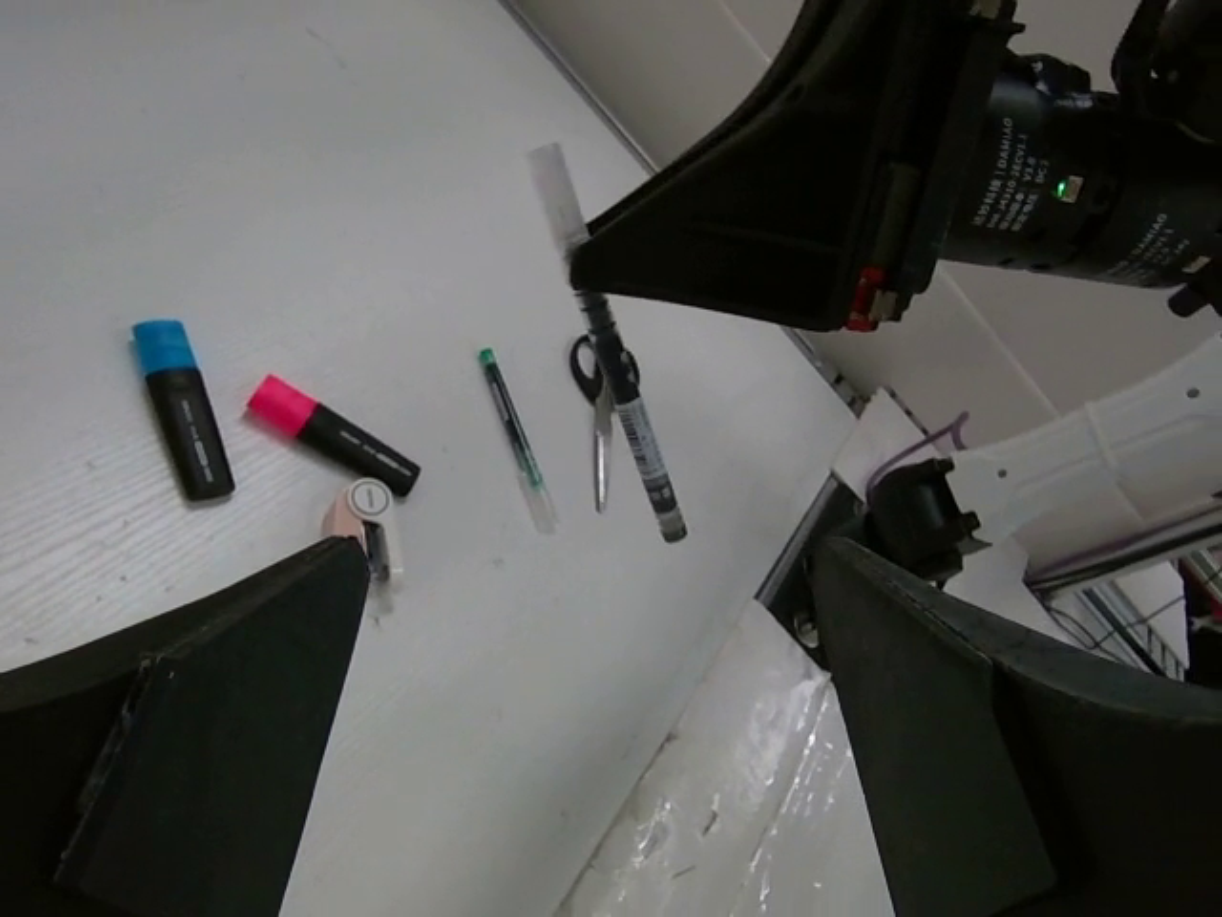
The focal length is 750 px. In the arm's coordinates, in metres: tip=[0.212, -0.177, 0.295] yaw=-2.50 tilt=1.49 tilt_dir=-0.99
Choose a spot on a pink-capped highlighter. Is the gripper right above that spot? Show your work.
Pink-capped highlighter: pixel (287, 409)
Spot straight below the gripper: (276, 788)
Offset right in the picture ≈ -0.043 m
Offset up in the picture ≈ 0.196 m
Picture right, in the arm's axes = (cos(yaw), sin(yaw)) = (cos(-2.50), sin(-2.50)) = (-0.801, -0.598)
Picture up, in the arm's axes = (-sin(yaw), cos(yaw)) = (0.598, -0.801)
Move = offset right * picture right + offset up * picture up = -0.043 * (-0.801, -0.598) + 0.196 * (0.598, -0.801) = (0.152, -0.131) m
Goal = tip + move = (0.212, -0.177) + (0.152, -0.131) = (0.364, -0.308) m
Distance to move = sqrt(0.152^2 + (-0.131)^2) = 0.201 m
Lined up (within 0.02 m)? 0.201 >= 0.02, so no
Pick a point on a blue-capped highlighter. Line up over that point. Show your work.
Blue-capped highlighter: pixel (163, 348)
Spot straight below the gripper: (276, 788)
Offset right in the picture ≈ -0.112 m
Offset up in the picture ≈ 0.208 m
Picture right, in the arm's axes = (cos(yaw), sin(yaw)) = (cos(-2.50), sin(-2.50)) = (-0.801, -0.598)
Picture up, in the arm's axes = (-sin(yaw), cos(yaw)) = (0.598, -0.801)
Move = offset right * picture right + offset up * picture up = -0.112 * (-0.801, -0.598) + 0.208 * (0.598, -0.801) = (0.214, -0.100) m
Goal = tip + move = (0.212, -0.177) + (0.214, -0.100) = (0.426, -0.277) m
Distance to move = sqrt(0.214^2 + (-0.100)^2) = 0.236 m
Lined up already (within 0.02 m)? 0.236 >= 0.02, so no
